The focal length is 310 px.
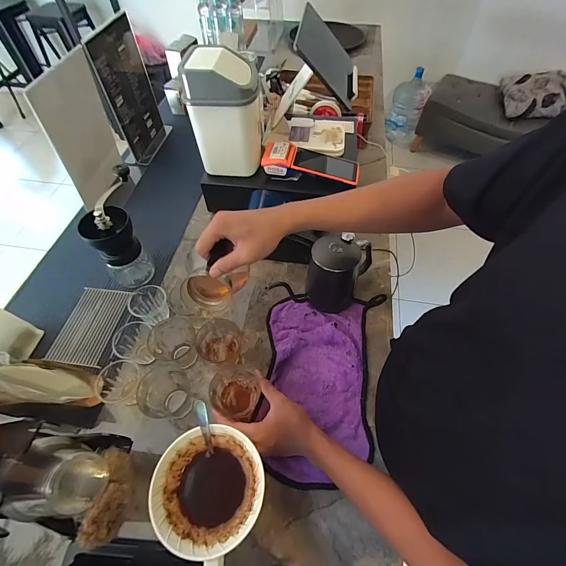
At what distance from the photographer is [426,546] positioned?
313mm

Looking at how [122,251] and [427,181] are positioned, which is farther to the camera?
[122,251]

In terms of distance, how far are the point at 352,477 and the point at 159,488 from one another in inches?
9.07

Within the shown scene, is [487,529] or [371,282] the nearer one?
[487,529]

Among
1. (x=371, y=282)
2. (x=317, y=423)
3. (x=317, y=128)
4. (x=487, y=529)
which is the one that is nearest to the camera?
(x=487, y=529)

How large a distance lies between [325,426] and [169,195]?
84.8cm

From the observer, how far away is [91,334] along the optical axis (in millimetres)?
558

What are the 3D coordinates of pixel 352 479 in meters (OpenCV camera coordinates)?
(0.088, 0.248, 0.390)

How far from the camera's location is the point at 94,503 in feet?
1.081

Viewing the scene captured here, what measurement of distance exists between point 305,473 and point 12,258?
91.31 inches

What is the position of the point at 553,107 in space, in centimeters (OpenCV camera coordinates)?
(170.1, -110.5, 194.4)

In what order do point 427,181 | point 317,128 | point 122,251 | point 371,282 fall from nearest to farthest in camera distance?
point 427,181
point 122,251
point 371,282
point 317,128

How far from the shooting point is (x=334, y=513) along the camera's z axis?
0.447m

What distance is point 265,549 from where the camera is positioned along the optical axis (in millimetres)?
425

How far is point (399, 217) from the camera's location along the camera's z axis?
16.57 inches

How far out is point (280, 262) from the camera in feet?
2.314

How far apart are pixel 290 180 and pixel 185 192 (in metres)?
0.482

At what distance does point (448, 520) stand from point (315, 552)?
24.8 centimetres

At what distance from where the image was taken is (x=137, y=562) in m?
0.402

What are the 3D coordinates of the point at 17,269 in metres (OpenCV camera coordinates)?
(-1.675, -0.082, 1.950)

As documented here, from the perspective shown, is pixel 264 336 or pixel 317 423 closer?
pixel 317 423

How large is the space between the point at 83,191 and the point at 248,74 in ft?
1.555

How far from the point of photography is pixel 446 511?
0.266 m
